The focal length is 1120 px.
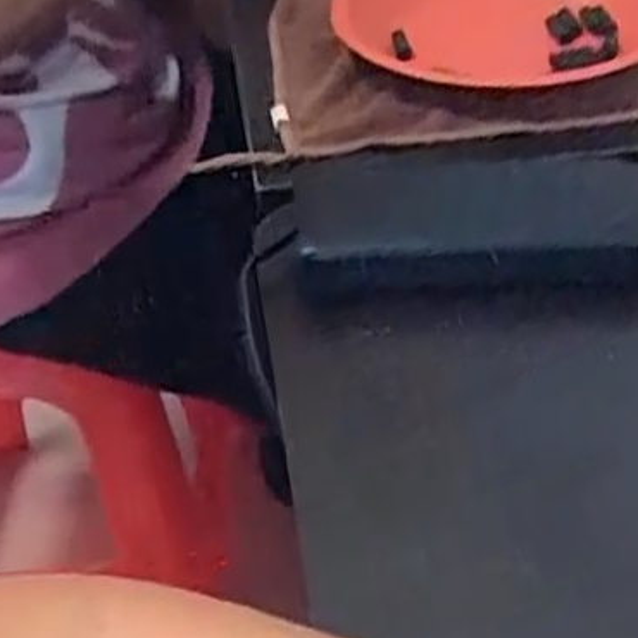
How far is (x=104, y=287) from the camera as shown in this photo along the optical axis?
894 mm

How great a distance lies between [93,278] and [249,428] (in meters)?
0.212

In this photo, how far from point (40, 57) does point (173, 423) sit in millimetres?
349

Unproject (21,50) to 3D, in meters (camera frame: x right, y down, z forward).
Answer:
(-0.200, -0.181, 0.776)

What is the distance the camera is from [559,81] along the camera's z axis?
60.6 centimetres

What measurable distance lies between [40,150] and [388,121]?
0.364 m

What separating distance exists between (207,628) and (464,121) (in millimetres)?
377

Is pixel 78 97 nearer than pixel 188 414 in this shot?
Yes

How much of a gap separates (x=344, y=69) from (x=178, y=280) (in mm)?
291

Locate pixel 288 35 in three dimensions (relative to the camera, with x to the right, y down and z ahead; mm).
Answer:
(-17, -166, 663)

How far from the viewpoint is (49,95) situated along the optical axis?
0.855 m

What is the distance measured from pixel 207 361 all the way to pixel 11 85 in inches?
10.62

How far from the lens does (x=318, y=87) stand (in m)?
0.659

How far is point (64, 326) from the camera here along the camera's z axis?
0.923 metres

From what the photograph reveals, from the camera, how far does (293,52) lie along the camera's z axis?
664mm

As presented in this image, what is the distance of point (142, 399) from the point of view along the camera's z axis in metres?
0.979

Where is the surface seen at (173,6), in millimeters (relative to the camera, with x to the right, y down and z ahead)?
(-108, -233, 849)

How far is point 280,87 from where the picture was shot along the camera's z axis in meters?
0.655

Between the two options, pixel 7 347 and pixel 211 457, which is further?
pixel 211 457

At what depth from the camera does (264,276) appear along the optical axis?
1.638 ft
